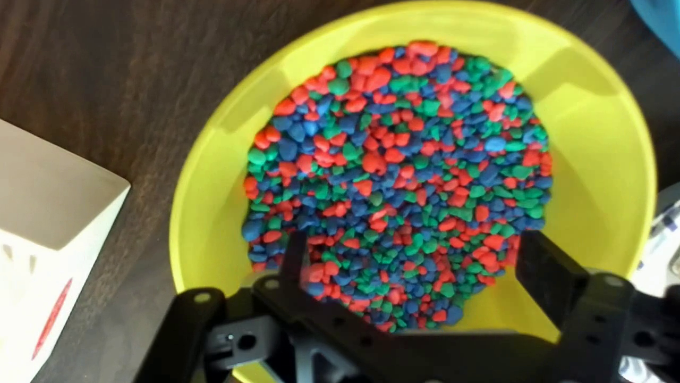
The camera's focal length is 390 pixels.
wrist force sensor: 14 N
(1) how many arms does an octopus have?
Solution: An octopus has eight arms.
(2) Depth reading at point x=234, y=233? Use centimeters. A rough figure will do. Write numbers in words.
Solution: seventeen centimetres
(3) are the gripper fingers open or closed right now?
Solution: open
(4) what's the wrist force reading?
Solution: 14 N
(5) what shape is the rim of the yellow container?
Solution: round
(6) Length of the straight line joining point x=441, y=89 and the yellow bowl at x=600, y=135? Use centimeters. A rough figure will do. Write numbers in words.
Solution: six centimetres
(7) How long would a straight line from point x=234, y=233 to point x=352, y=256 be? Use centimeters. A rough figure will do. Write numbers in words.
Solution: six centimetres
(8) checking depth order, the yellow bowl at x=600, y=135 or point x=152, y=215 nearer the camera?
Solution: the yellow bowl at x=600, y=135
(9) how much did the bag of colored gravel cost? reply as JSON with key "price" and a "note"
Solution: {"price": null, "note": "can't tell the cost from a photo"}
